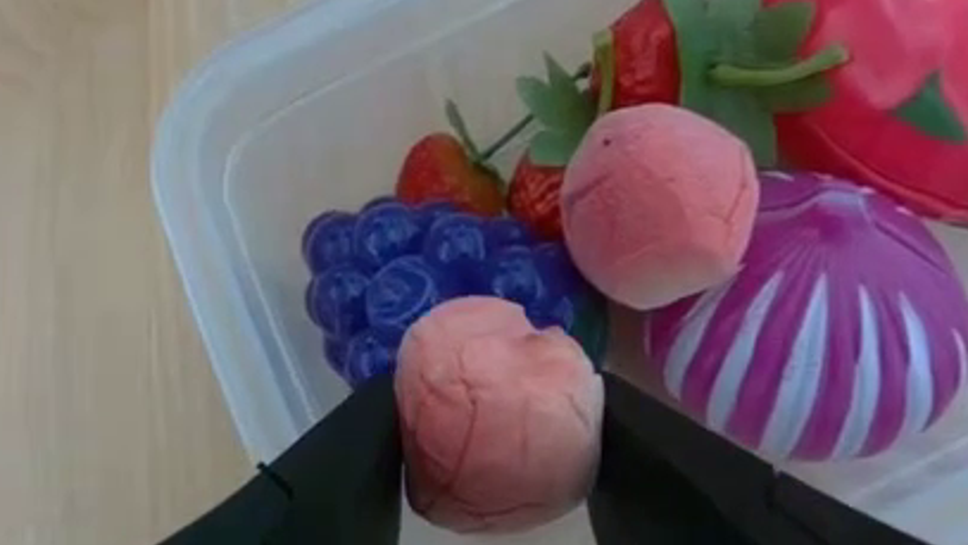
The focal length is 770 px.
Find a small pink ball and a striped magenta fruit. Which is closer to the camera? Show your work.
Small pink ball: pixel (498, 384), depth ≈ 8.7 cm
Striped magenta fruit: pixel (809, 355), depth ≈ 11.6 cm
Compare the depths: 8.7 < 11.6
Answer: small pink ball
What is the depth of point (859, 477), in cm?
15.5
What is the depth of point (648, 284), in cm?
12.0
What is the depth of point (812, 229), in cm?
12.0
